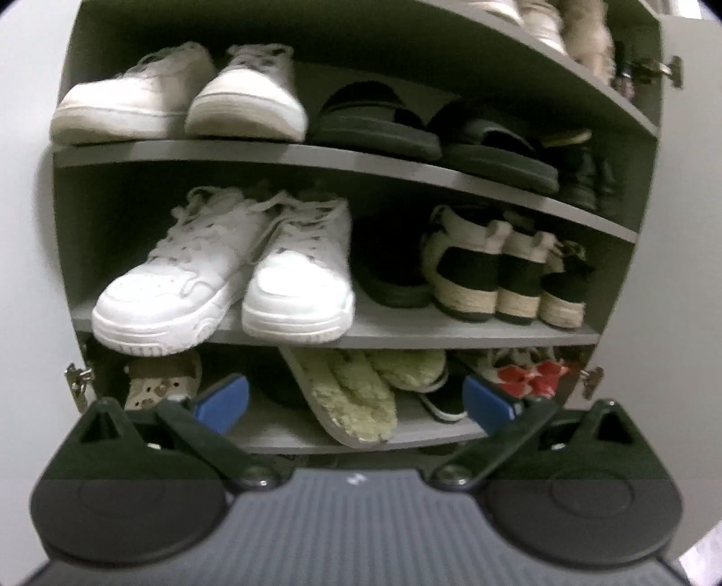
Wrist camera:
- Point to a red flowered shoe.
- 533,374
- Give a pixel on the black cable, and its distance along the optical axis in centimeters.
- The camera can't see the black cable from here.
